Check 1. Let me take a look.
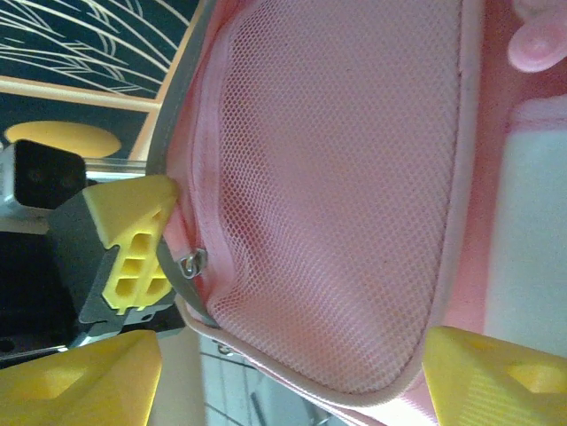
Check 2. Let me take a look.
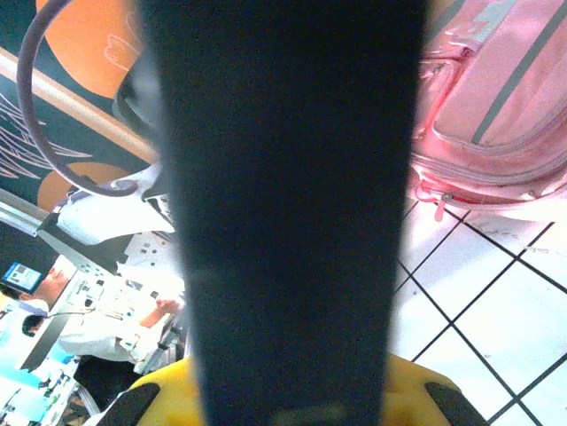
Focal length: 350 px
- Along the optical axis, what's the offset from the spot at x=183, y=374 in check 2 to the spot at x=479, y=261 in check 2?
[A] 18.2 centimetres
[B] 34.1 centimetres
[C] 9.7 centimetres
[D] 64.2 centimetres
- [B] 34.1 centimetres
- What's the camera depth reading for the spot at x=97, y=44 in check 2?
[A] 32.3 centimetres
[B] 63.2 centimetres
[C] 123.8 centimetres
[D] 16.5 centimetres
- [B] 63.2 centimetres
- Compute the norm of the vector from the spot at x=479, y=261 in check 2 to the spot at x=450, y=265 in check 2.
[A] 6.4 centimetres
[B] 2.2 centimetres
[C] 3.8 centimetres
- [C] 3.8 centimetres
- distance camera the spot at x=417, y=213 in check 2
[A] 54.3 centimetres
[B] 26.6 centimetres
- [A] 54.3 centimetres
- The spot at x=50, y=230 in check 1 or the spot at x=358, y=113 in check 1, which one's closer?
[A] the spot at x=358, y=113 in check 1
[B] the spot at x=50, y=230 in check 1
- [A] the spot at x=358, y=113 in check 1
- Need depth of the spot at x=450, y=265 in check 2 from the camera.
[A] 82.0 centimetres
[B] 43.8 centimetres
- [B] 43.8 centimetres
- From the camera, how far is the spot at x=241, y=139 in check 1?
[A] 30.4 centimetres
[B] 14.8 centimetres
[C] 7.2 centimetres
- [B] 14.8 centimetres
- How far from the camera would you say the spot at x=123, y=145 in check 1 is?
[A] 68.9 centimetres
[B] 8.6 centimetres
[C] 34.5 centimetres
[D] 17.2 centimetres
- [A] 68.9 centimetres
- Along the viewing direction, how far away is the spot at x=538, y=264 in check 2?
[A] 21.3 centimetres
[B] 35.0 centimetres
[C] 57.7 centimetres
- [B] 35.0 centimetres
